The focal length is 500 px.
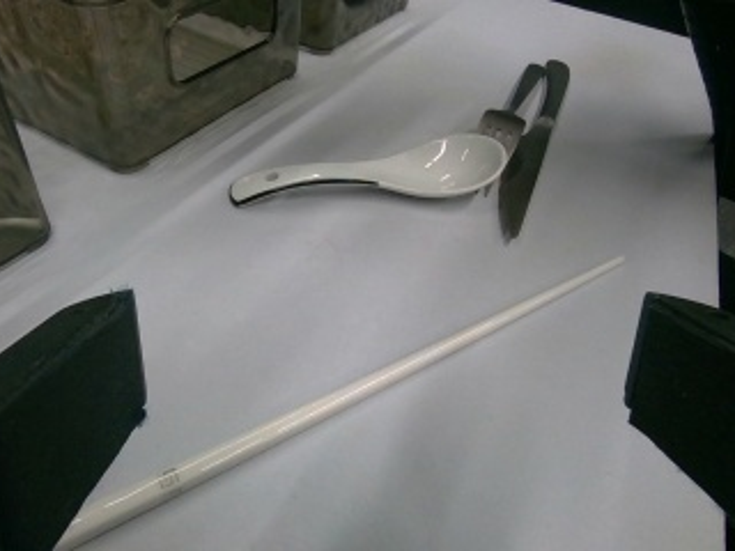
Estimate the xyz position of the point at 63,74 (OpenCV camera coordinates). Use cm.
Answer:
(-12.9, -8.5, 20.3)

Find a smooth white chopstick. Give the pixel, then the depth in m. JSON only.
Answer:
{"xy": [347, 396], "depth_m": 0.171}

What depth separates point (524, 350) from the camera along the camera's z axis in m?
0.199

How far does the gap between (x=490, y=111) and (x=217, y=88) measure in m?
0.150

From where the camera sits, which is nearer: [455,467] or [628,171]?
[455,467]

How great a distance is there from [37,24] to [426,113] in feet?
0.687

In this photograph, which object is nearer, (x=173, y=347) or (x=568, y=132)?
(x=173, y=347)

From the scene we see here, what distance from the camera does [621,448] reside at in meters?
0.176

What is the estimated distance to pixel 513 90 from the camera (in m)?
0.354

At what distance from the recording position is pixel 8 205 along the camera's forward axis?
173mm

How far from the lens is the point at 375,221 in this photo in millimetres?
237

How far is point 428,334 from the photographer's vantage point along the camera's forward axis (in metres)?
0.196

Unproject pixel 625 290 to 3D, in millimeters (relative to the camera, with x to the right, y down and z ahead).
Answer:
(117, 7, 233)

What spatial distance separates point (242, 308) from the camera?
0.189 m

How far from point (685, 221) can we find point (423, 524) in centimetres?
22.9

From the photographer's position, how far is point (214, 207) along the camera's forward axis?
0.225m

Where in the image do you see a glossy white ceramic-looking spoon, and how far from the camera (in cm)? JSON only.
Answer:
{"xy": [393, 171], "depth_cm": 25.4}

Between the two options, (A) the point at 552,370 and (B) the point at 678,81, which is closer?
(A) the point at 552,370

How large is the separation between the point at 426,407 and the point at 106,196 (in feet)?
0.544
